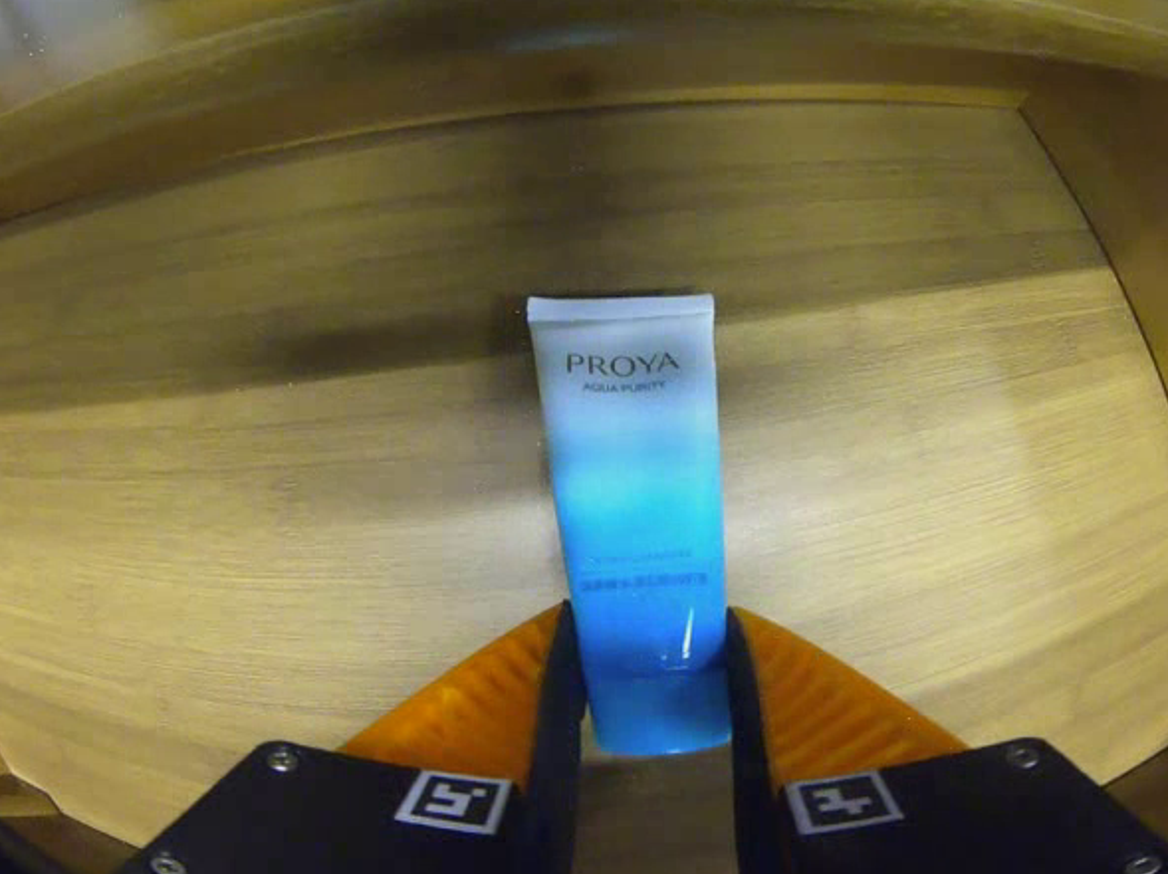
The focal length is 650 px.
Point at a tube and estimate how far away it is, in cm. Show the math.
Location: (635, 496)
Opposite edges: (560, 528), (724, 520)
Size in pixels = √((724 - 560)² + (528 - 520)²) = 164 px
True size ≈ 3.3 cm
Distance from the camera = focal length · true size / size in pixels = 650 · 3.3 / 164 = 13.1 cm
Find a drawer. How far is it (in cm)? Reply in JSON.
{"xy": [155, 496], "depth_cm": 15.3}
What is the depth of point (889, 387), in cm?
18.7
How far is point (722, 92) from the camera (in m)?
0.232
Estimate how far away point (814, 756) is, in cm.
7.8
